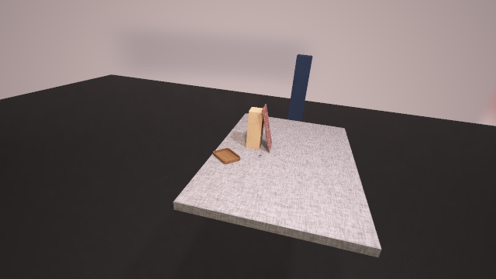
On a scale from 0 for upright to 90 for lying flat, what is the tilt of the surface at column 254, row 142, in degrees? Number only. 0
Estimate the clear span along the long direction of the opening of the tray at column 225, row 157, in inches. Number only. 3
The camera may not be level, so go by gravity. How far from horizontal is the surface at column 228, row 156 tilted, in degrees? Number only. 4
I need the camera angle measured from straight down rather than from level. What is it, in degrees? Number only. 65
